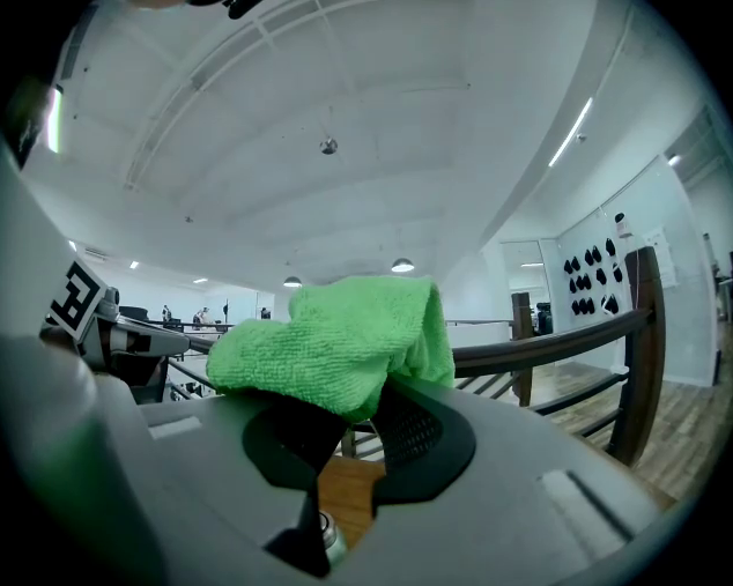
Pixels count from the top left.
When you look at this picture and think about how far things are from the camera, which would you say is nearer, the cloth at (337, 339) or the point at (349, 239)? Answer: cloth at (337, 339)
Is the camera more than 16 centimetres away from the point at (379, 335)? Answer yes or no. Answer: no
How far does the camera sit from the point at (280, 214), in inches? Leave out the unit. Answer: 132.5
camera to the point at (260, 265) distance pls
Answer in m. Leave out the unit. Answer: 4.868
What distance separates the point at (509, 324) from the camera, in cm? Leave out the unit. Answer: 162.5
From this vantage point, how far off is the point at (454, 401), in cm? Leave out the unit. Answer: 6.2
